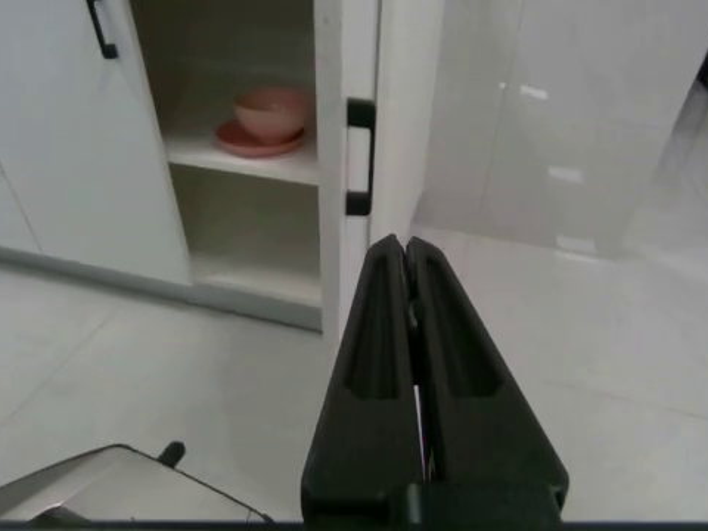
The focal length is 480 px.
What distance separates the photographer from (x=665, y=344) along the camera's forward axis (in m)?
1.087

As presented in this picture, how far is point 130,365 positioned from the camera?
1.017 m

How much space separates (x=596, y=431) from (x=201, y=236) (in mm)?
953

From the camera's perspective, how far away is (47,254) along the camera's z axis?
1.132m

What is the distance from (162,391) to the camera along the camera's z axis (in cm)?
96.8

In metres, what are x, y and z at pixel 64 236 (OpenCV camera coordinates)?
(-0.632, -0.062, 1.074)

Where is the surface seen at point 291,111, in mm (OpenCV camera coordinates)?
(-110, -274, 860)

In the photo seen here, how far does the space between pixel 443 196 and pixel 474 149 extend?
17.9cm

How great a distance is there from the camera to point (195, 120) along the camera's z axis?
1000mm

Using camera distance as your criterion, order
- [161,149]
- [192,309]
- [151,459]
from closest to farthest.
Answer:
[151,459] → [161,149] → [192,309]

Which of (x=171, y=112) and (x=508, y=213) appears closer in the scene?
(x=171, y=112)

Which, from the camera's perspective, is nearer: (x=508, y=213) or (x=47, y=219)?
(x=47, y=219)

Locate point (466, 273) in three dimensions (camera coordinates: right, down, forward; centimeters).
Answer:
(30.2, 2.3, 126.7)

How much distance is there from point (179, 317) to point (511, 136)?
0.965m

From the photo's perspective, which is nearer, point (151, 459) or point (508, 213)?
point (151, 459)

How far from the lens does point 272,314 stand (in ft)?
3.658

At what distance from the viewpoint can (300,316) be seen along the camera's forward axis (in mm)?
1094

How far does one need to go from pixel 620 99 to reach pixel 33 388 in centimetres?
146.3

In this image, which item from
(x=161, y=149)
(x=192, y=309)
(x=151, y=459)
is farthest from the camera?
(x=192, y=309)

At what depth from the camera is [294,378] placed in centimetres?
99.0

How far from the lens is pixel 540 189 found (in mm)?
1357

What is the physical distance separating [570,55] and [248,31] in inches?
31.15

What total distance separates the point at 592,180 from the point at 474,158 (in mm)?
328
